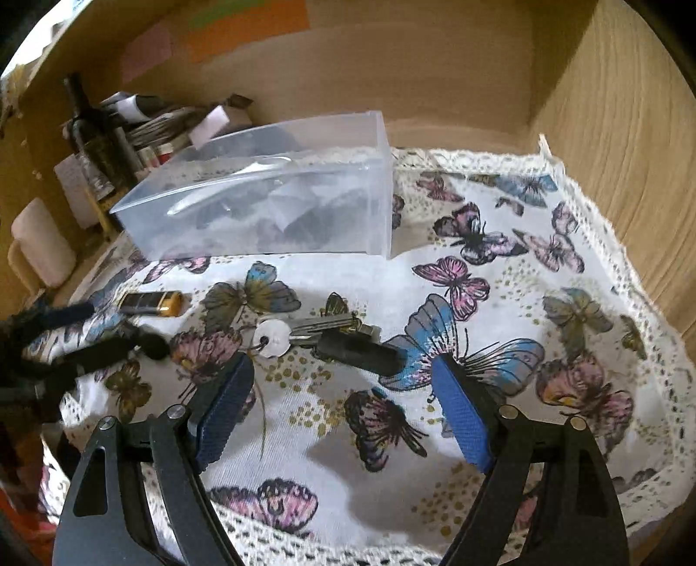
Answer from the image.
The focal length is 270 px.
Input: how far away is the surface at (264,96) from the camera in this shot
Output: Somewhere near 0.320 meters.
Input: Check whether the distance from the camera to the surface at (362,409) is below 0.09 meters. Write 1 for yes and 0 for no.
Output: 0
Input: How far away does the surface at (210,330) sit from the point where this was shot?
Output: Maybe 0.169 meters.
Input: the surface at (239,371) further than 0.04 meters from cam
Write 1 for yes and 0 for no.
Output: 1
